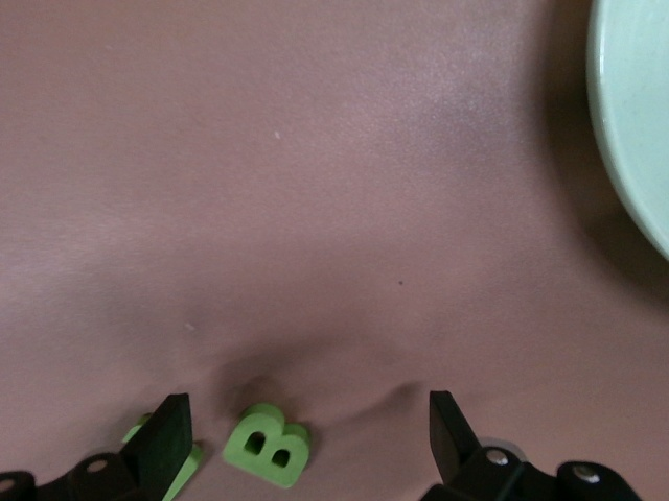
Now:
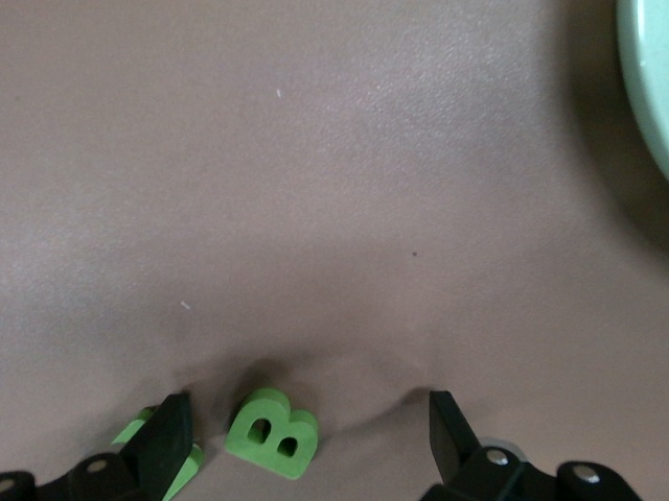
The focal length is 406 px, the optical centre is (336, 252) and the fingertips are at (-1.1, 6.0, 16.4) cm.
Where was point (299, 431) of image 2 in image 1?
[291, 444]
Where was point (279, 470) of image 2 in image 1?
[273, 479]
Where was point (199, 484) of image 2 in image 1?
[199, 490]
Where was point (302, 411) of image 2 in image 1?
[295, 425]
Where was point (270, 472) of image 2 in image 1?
[264, 481]
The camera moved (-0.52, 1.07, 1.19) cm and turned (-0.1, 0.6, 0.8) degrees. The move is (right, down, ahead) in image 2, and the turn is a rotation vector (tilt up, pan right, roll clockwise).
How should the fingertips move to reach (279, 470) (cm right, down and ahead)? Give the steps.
In image 1: (273, 479)
Lens distortion: small, but the parallax is too slight for a reliable depth
Estimated depth ~ 14.4 cm
Right of the camera = (x - centre x) * depth / focal length = (279 - 336) * 14.4 / 406 = -2.0 cm
Down from the camera = (y - centre y) * depth / focal length = (470 - 252) * 14.4 / 406 = 7.7 cm
Offset = (right, down, depth) - fingertips = (-2.0, 7.7, 14.4) - (-1.1, 6.0, 16.4) = (-0.9, 1.7, -2.0) cm
Between the fingers? maybe
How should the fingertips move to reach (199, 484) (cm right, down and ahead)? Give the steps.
In image 1: (199, 490)
Lens distortion: small
Without the rotation = (199, 490) rotated by (0.1, -0.6, -0.8) degrees = (198, 492)
Disparity in y = 492 - 484 = 8 px, too small to triangulate
Estimated depth ~ 15.2 cm
Right of the camera = (x - centre x) * depth / focal length = (199 - 336) * 15.2 / 406 = -5.1 cm
Down from the camera = (y - centre y) * depth / focal length = (484 - 252) * 15.2 / 406 = 8.7 cm
Offset = (right, down, depth) - fingertips = (-5.1, 8.7, 15.2) - (-1.1, 6.0, 16.4) = (-4.0, 2.7, -1.2) cm
Between the fingers? no
